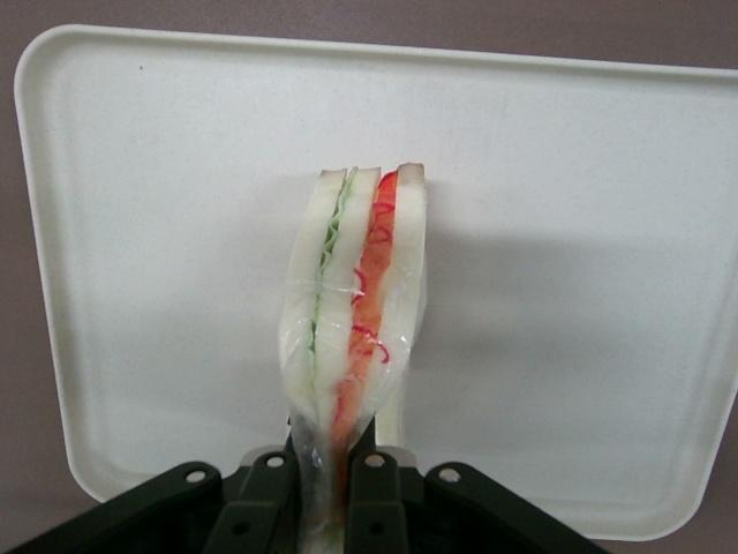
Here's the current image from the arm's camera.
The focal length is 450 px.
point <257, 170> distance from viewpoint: 22.8 cm.
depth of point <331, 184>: 19.6 cm.
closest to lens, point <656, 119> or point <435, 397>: Point <656, 119>.
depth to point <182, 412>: 26.7 cm.
